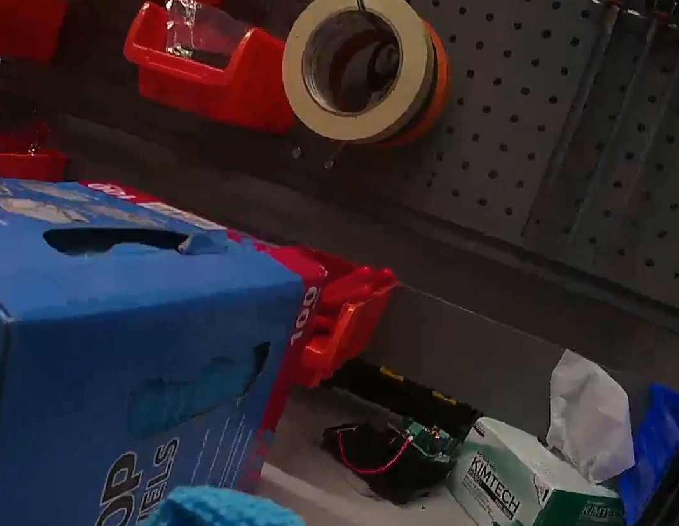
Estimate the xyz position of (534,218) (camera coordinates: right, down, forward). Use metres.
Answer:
(0.173, -0.042, 0.564)

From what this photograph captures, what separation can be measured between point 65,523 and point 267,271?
16.2cm

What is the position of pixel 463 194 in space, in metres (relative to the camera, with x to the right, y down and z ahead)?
(0.114, -0.065, 0.585)

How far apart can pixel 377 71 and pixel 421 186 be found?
0.11 m

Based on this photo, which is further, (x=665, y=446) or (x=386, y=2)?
(x=386, y=2)

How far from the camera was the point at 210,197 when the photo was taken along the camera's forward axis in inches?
26.47

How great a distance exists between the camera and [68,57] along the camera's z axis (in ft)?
2.33

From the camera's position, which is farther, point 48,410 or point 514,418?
point 514,418

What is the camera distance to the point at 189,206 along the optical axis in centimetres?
68.1

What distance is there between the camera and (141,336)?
224 mm

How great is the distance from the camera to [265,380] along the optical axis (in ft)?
1.17

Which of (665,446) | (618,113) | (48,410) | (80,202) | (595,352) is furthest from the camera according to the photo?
(595,352)

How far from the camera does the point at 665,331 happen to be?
1.799 feet

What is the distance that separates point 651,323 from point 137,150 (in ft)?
1.80

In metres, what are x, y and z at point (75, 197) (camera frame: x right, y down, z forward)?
(-0.150, -0.041, 0.348)

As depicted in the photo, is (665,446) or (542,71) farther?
(542,71)

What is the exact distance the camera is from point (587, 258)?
55.1 cm

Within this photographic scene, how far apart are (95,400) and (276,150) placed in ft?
1.51

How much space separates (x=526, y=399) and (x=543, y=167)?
204mm

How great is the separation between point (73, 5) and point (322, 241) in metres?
0.40

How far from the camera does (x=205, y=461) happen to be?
32.0 centimetres

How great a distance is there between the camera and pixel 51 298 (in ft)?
0.62

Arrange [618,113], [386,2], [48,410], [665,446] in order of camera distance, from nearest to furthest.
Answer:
[48,410] < [665,446] < [386,2] < [618,113]
